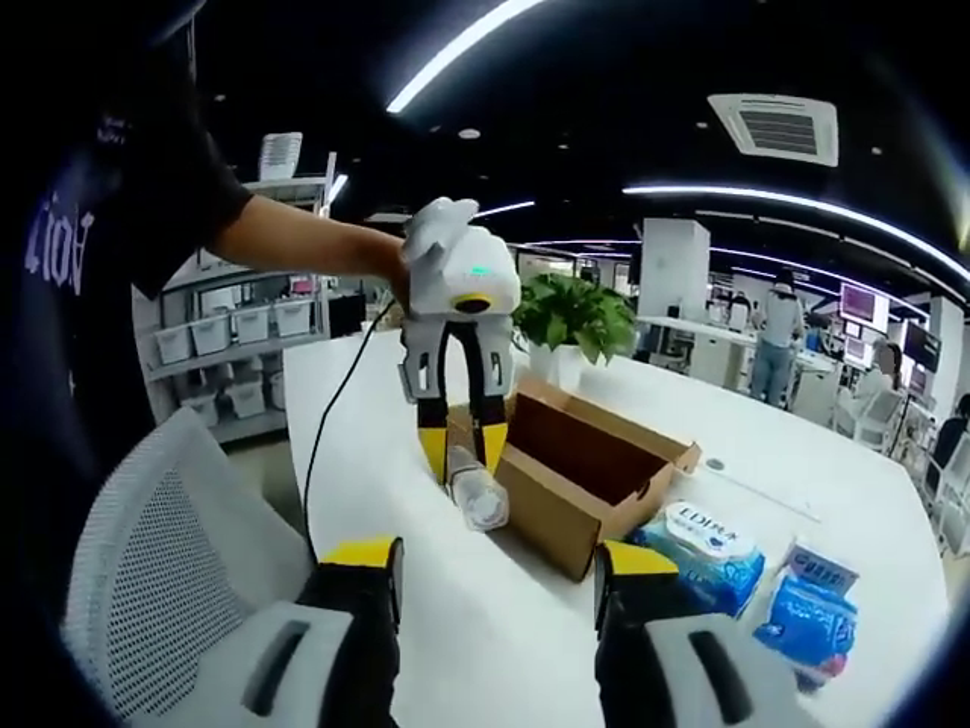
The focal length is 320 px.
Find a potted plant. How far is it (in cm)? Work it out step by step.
Location: (578, 322)
Endpoints: (539, 275), (597, 362)
Size in pixels = sqrt((597 - 539)^2 + (362 - 275)^2) = 105 px
Real size ≈ 24.7 cm
Depth = focal length * real size / size in pixels = 320 * 24.7 / 105 = 75.3 cm
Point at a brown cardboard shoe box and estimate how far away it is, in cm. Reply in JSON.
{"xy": [584, 473], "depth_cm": 44.3}
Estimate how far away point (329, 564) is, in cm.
7.8
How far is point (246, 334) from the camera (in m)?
1.69
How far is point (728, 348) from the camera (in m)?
2.55
